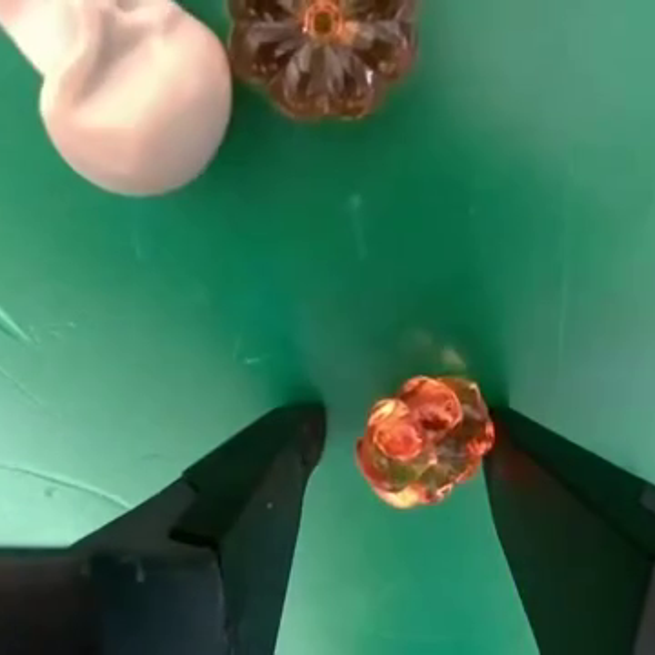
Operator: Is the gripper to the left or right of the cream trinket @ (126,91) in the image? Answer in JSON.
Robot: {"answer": "right"}
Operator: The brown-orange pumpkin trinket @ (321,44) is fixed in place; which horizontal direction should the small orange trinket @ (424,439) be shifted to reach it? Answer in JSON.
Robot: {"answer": "left"}
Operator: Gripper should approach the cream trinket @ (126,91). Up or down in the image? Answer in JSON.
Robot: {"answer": "up"}
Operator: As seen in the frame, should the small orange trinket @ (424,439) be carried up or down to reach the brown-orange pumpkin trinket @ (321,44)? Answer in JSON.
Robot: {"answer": "up"}
